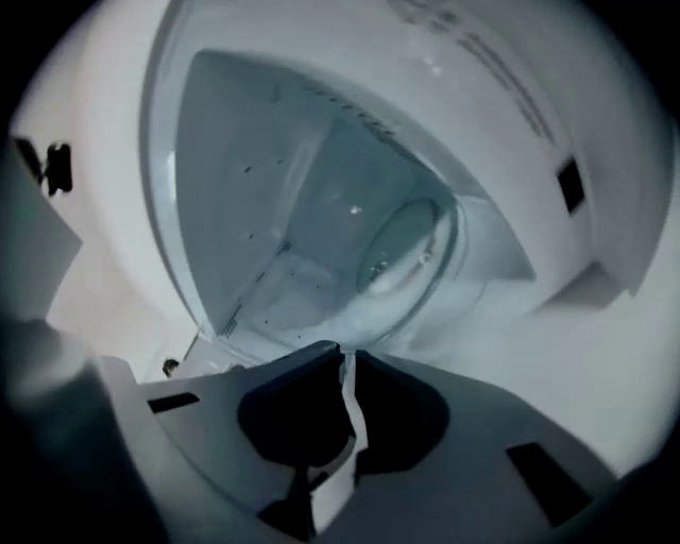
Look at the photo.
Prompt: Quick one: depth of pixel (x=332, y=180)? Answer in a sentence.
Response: Pixel (x=332, y=180) appears at a camera distance of 10.2 in.

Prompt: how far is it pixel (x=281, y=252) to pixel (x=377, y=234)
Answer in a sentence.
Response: In the real scene, pixel (x=281, y=252) and pixel (x=377, y=234) are separated by 8.2 in, point to point.

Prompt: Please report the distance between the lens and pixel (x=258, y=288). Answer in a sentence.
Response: Relative to the camera, pixel (x=258, y=288) sits at a depth of 10.9 in.

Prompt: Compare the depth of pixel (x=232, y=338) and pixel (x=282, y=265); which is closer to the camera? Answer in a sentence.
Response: Of pixel (x=232, y=338) and pixel (x=282, y=265), the camera is closer to pixel (x=232, y=338).

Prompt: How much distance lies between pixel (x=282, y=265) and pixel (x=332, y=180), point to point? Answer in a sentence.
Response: A straight line from pixel (x=282, y=265) to pixel (x=332, y=180) would be 7.8 in long.

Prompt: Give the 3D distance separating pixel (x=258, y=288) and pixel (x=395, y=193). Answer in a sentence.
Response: Pixel (x=258, y=288) and pixel (x=395, y=193) sit about 11.8 in from each other.

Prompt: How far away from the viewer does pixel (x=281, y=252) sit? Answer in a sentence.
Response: Pixel (x=281, y=252) sits 13.4 in from the camera.

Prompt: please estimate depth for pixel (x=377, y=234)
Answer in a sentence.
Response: Pixel (x=377, y=234) lies at roughly 12.0 in from the camera.

